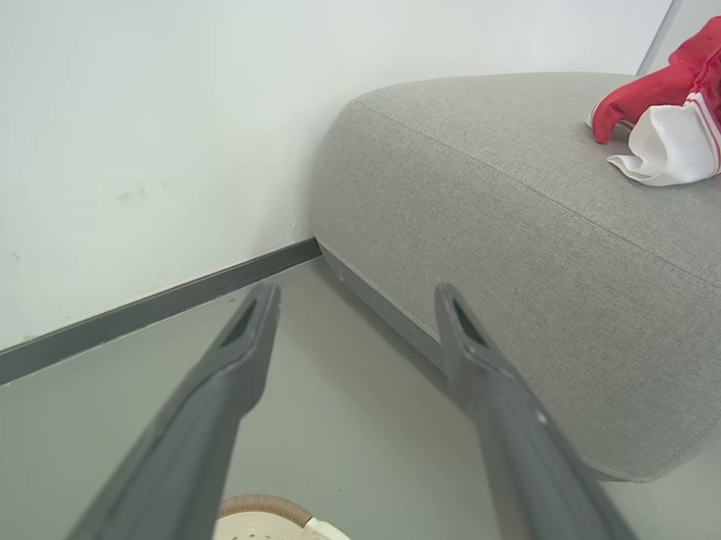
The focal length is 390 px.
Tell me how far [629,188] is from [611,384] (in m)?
0.186

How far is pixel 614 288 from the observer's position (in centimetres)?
33.2

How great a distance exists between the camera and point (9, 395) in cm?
46.0

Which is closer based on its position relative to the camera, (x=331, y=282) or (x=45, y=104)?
(x=45, y=104)

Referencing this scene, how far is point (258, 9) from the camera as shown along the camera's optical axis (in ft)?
1.481

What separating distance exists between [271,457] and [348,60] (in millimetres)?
562

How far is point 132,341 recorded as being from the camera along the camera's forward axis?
557 mm

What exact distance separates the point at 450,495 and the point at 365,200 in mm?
388

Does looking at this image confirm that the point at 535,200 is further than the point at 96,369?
No

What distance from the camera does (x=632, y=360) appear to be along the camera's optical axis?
32.9 cm

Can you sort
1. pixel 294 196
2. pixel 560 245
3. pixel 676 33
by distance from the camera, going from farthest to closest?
pixel 676 33
pixel 294 196
pixel 560 245

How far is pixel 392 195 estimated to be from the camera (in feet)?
1.560

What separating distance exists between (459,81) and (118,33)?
1.464 feet

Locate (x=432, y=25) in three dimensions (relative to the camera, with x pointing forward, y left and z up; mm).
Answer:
(644, -120, 406)

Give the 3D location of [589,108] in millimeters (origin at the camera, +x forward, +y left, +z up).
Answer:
(520, -307, 217)

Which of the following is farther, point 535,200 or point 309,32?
point 309,32

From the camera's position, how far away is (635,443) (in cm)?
35.1

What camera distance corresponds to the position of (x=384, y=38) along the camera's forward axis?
0.597 m

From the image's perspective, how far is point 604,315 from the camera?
0.338 meters

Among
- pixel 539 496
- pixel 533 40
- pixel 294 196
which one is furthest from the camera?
pixel 533 40

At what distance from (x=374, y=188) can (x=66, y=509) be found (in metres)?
0.499

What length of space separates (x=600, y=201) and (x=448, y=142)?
166 millimetres

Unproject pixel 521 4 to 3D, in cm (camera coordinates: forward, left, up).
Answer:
(76.5, -31.8, 52.6)
